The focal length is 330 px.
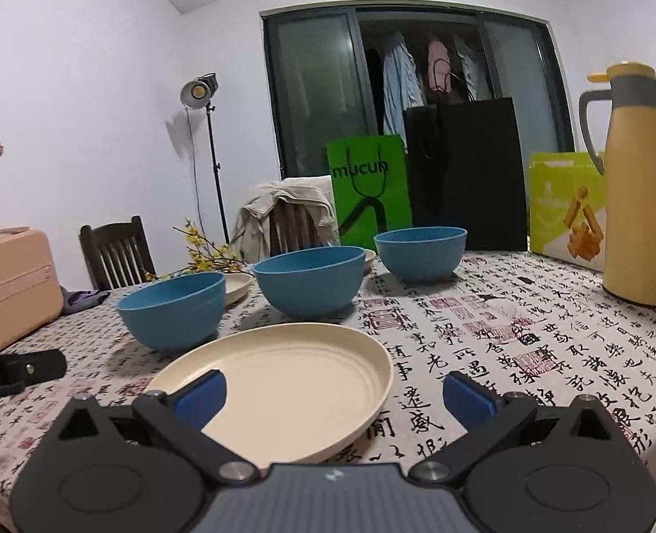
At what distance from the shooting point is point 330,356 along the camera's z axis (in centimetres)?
30.1

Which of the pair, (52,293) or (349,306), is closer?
(349,306)

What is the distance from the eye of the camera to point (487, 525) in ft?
0.12

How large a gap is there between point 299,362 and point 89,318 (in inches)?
23.56

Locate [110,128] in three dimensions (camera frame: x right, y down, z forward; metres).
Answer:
(-0.985, -0.649, 1.179)

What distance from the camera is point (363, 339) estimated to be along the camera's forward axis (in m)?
0.28

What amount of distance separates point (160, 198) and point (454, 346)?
1.78m

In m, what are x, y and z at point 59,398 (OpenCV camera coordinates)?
(-0.318, 0.144, 0.271)

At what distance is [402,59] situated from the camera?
2.51 m

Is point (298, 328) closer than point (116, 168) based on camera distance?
Yes

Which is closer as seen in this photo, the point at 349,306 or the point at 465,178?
the point at 349,306

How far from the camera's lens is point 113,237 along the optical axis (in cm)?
115.5

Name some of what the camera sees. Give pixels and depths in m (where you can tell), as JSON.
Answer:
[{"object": "cream plate", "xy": [290, 370], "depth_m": 0.291}, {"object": "yellow thermos", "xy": [638, 195]}, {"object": "green snack box", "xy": [563, 209], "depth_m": 0.490}]

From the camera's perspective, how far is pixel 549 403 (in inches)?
7.18

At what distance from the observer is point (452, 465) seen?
53mm

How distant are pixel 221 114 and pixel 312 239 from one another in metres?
1.15

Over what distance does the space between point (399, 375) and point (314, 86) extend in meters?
2.35

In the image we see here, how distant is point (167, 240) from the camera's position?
168.4 centimetres
